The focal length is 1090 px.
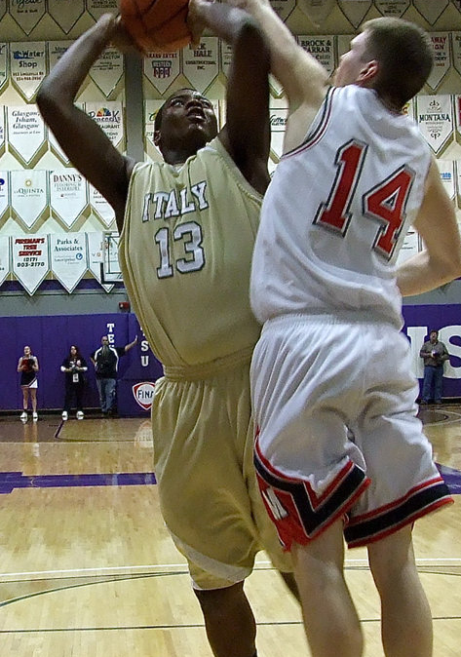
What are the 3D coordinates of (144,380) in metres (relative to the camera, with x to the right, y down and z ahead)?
(-1.57, 0.96, 20.07)

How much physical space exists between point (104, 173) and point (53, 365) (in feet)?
57.9

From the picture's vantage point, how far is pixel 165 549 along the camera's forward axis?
24.7 feet

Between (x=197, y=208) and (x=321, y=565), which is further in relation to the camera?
(x=197, y=208)

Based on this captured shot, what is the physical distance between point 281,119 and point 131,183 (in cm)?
1766

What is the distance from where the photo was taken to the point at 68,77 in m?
2.99

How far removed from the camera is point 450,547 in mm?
7301

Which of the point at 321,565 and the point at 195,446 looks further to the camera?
the point at 195,446

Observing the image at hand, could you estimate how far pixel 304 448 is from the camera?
248 centimetres

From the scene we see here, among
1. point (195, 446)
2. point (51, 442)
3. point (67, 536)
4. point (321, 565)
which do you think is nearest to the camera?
point (321, 565)

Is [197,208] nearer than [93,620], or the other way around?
[197,208]

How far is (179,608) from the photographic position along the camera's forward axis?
5.89 meters

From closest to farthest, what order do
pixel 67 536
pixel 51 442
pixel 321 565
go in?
pixel 321 565 → pixel 67 536 → pixel 51 442

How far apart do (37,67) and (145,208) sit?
60.7ft

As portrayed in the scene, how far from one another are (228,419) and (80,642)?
2755mm

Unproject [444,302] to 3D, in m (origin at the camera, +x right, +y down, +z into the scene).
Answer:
(4.05, -0.49, 20.53)

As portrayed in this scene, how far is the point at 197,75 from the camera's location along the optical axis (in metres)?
20.5

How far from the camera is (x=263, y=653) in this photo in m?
5.03

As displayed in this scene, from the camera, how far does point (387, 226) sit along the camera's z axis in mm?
2614

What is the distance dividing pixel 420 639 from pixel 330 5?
19397mm

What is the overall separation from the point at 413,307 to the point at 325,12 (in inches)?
228

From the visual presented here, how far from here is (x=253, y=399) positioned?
2.63 metres

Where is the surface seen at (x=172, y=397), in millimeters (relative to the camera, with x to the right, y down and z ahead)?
(-160, 192, 3049)
